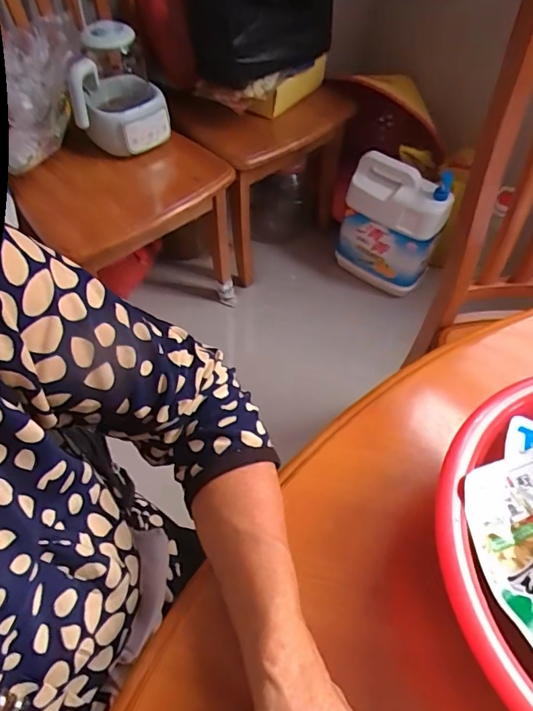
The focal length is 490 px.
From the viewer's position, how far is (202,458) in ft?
1.02

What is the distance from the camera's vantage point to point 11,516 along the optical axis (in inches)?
9.69

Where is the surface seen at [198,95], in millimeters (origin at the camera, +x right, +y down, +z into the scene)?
(-160, -617, 1167)

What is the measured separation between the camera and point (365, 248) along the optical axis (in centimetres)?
136.1

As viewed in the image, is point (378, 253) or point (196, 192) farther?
point (378, 253)

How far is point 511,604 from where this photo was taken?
25.3cm

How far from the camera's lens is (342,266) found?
58.13 inches

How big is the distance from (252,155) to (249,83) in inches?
5.73

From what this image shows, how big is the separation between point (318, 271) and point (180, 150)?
0.55m

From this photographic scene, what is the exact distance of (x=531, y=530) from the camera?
0.27 meters

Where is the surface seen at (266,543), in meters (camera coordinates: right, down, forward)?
(0.000, 0.103, 0.271)

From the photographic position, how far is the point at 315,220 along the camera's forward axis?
4.956 ft

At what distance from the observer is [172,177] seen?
3.641 feet

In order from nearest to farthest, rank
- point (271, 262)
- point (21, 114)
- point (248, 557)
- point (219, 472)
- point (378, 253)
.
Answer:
point (248, 557), point (219, 472), point (21, 114), point (378, 253), point (271, 262)

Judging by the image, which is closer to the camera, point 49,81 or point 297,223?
point 49,81

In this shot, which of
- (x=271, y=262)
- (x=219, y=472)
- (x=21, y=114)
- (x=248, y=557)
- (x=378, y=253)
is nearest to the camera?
(x=248, y=557)

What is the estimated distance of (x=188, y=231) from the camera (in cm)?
146.5

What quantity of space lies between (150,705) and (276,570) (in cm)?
10.7

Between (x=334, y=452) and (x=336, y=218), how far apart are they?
1.27 meters

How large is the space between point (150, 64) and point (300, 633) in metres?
1.29

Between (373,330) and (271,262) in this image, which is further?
(271,262)

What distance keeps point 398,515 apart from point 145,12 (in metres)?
1.26

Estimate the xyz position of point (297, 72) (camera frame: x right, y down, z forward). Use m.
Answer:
(0.075, -0.677, 1.177)
